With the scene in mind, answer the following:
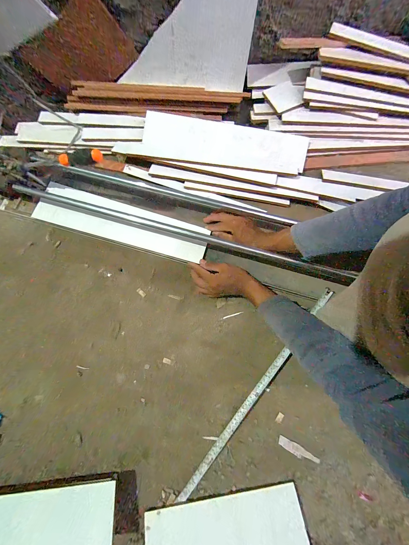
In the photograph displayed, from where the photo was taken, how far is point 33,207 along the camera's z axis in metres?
0.604

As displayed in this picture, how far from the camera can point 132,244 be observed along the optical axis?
54.7 cm

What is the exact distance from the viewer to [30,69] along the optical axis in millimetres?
603

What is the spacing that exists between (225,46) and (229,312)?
0.791 meters

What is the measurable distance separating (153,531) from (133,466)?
11.4 cm

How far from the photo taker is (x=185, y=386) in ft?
1.635

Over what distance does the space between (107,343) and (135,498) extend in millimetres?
332

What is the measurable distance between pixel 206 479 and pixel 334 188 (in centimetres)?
82.2

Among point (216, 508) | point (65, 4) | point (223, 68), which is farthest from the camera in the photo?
point (223, 68)

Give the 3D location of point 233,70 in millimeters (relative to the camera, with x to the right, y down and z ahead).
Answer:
(95, -669, 672)

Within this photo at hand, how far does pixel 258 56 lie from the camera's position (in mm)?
636

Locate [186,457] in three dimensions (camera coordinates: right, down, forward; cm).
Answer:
(-4.0, 41.6, 45.7)

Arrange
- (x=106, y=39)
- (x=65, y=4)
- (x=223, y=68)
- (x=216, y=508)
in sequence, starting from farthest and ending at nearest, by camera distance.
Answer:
1. (x=223, y=68)
2. (x=106, y=39)
3. (x=65, y=4)
4. (x=216, y=508)

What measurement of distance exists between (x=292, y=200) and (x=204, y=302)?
392 mm

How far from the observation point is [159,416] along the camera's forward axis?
485mm

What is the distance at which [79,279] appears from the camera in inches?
22.67

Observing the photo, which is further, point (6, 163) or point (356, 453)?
point (6, 163)

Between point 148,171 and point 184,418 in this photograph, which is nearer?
point 184,418

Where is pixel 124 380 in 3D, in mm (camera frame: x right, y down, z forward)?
(-200, 268, 506)

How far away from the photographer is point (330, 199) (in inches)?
22.68

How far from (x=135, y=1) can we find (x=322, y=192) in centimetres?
69.6

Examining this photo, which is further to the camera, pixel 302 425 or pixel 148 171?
pixel 148 171

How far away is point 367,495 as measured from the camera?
0.431 m
